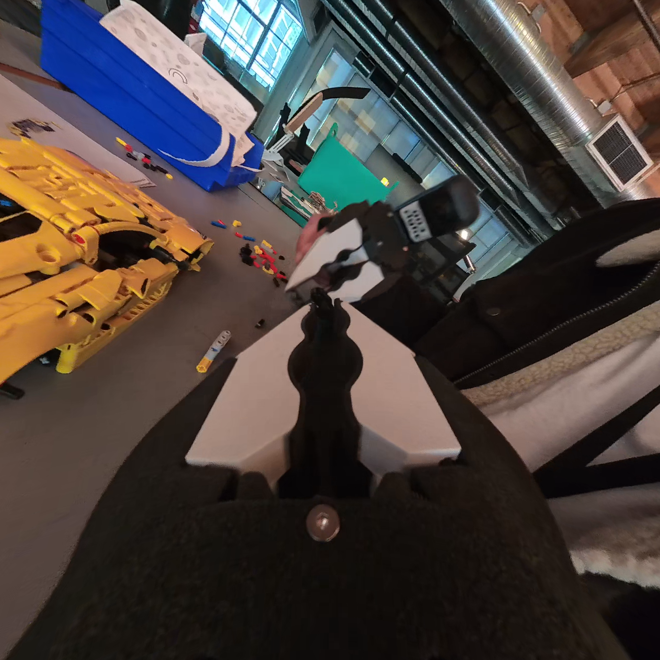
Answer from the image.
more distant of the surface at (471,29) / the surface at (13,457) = surface at (471,29)
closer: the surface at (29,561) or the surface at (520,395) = surface at (29,561)
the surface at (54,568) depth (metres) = 0.103
